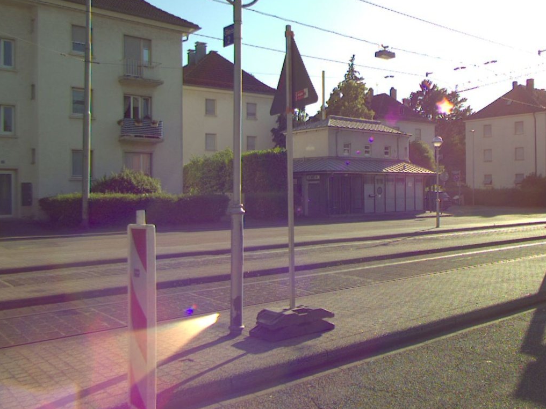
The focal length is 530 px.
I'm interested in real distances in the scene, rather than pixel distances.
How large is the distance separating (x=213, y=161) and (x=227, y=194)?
7.65 m

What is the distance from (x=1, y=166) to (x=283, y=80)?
74.9ft

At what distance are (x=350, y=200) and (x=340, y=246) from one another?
18.7 meters

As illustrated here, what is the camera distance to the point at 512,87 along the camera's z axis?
204ft

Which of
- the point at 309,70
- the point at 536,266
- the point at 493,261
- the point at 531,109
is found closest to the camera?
the point at 309,70

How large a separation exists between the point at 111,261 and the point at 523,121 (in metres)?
56.6

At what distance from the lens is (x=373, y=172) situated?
107 feet

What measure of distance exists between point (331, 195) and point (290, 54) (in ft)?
92.0

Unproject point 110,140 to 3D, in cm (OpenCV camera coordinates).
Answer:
(-798, -310, 2716)

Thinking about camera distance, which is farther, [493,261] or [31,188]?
[31,188]

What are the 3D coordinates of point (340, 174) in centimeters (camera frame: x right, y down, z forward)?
(435, -187, 3366)

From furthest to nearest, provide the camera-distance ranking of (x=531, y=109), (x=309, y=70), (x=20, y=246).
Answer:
(x=531, y=109)
(x=20, y=246)
(x=309, y=70)

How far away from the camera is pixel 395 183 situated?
34.1 meters

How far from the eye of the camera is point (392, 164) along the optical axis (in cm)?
3448

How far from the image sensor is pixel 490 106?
2457 inches

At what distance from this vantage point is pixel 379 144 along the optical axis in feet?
117

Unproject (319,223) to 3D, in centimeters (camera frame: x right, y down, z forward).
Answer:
(219, 84, 2474)

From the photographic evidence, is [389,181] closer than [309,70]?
No

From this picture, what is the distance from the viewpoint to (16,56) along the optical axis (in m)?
25.1

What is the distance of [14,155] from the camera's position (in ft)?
82.6

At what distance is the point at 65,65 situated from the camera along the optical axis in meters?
25.8

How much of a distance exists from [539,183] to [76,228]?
42.9 meters
